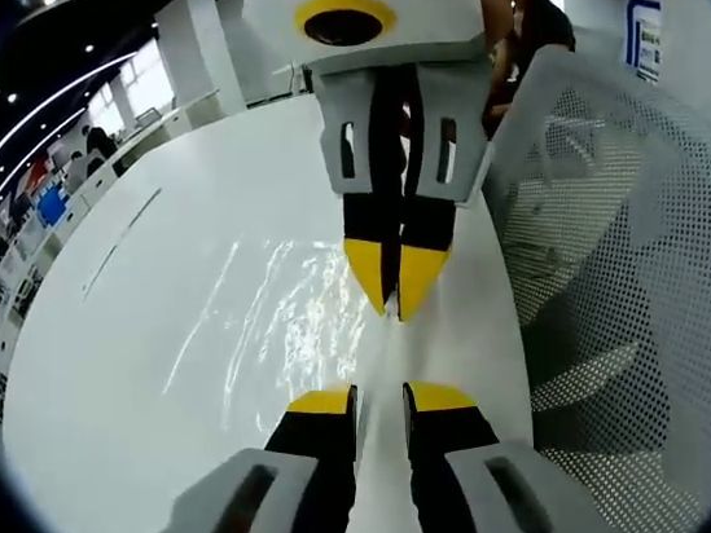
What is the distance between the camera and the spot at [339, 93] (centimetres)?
About 10.8 cm.
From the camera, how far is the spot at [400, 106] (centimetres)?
The camera is 12.0 cm from the spot at [400, 106].
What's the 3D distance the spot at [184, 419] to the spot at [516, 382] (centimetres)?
The distance is about 23.3 cm.
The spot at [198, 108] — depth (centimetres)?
I'd estimate 277.5 cm.
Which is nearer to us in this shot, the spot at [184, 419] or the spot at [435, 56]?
The spot at [435, 56] is nearer the lens.
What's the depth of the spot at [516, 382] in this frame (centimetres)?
The spot at [516, 382] sits about 13.4 cm away.
